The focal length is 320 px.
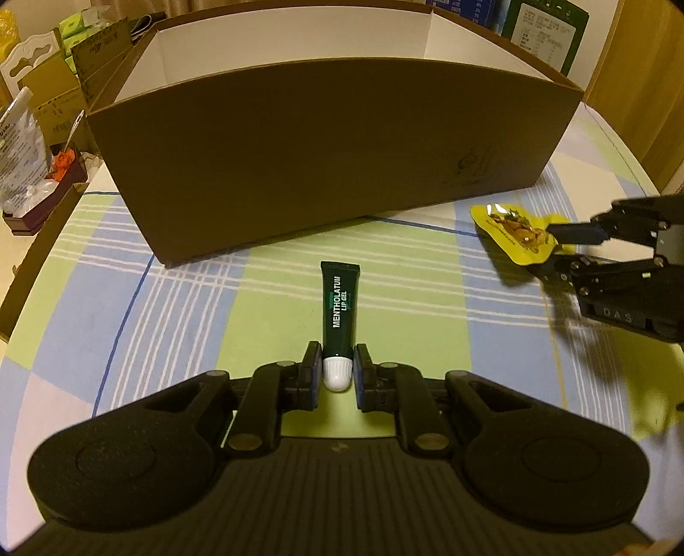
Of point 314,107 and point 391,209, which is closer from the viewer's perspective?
point 314,107

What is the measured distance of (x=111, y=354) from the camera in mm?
152

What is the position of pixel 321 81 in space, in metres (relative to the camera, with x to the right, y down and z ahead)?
(-0.008, -0.085, 0.124)

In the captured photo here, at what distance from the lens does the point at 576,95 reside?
0.169 m

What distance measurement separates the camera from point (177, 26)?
0.222 meters

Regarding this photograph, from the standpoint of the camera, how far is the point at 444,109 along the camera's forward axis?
0.519 feet

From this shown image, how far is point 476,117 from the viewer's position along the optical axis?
17.0cm

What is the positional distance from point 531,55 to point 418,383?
30.0 cm

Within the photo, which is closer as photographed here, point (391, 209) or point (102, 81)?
point (391, 209)

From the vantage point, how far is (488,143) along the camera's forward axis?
0.635ft

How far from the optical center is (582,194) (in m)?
0.272

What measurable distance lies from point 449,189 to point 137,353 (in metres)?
0.240

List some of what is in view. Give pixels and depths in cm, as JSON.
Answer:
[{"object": "dark green tube", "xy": [339, 309], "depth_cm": 15.9}]

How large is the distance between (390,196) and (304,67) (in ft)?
0.371

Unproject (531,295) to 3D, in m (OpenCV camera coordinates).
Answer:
(0.137, 0.016, 0.197)

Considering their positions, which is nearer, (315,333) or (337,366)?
(337,366)

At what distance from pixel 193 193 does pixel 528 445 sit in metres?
0.172

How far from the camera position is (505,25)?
27.6cm
